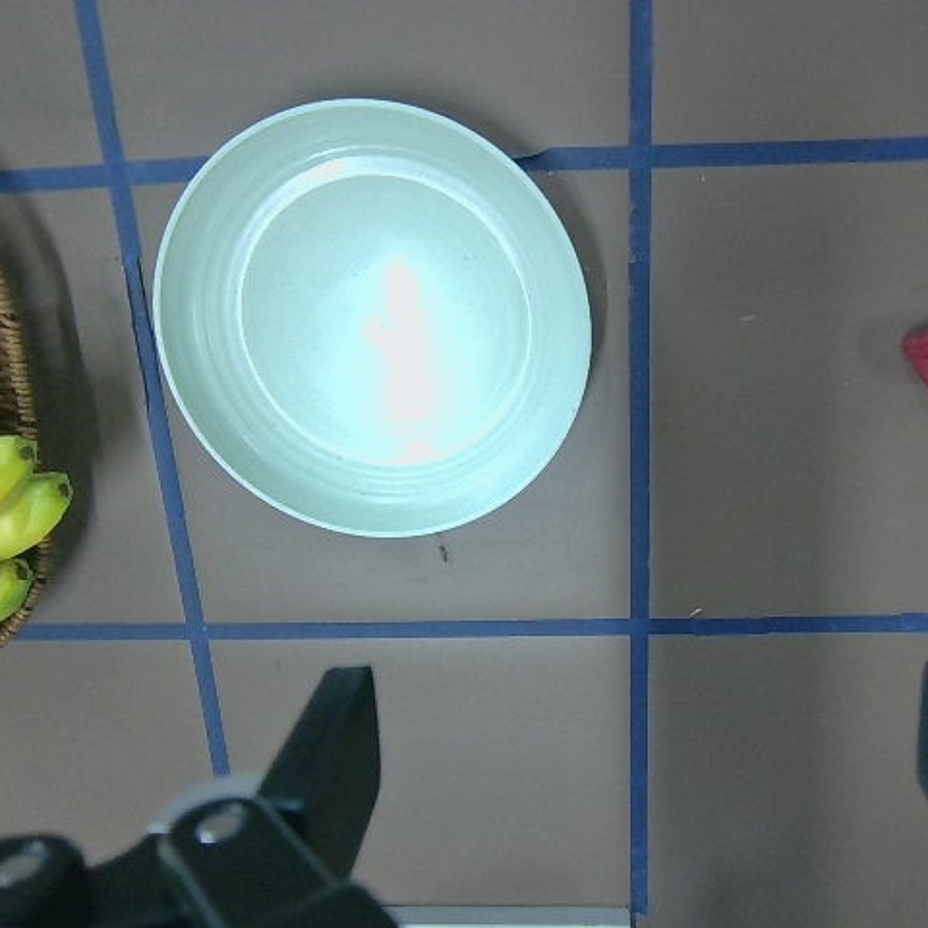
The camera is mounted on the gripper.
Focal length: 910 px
Could you estimate how far the plate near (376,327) is from the fingertips of the gripper?
1: 48.0 cm
2: 30.3 cm
2
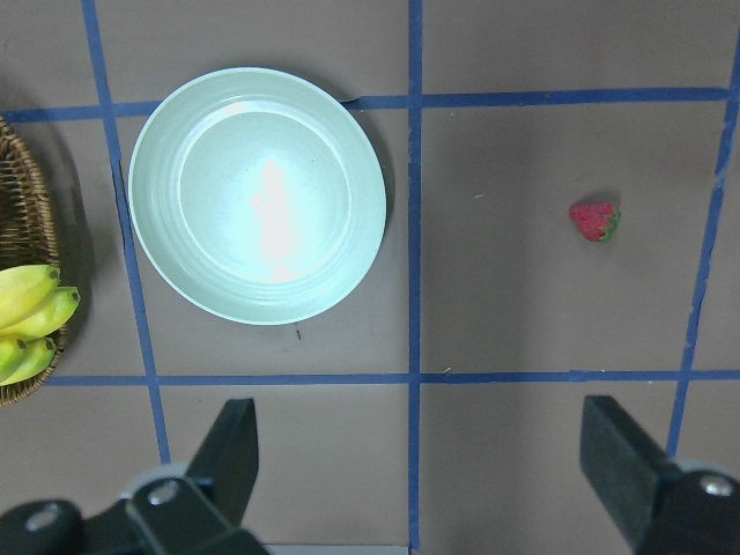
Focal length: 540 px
Could you estimate how far the plate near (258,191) is from the fingertips of the gripper?
1: 17.4 cm
2: 5.5 cm
3: 9.8 cm
4: 30.7 cm
4
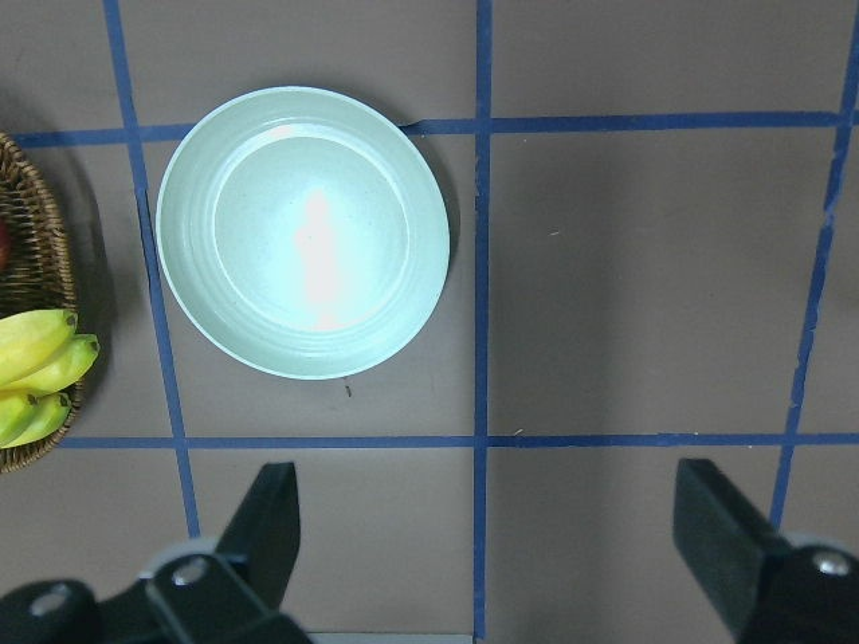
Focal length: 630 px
Could you estimate how far the plate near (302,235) is from the fingertips of the gripper?
1: 140.6 cm
2: 31.4 cm
3: 66.4 cm
2
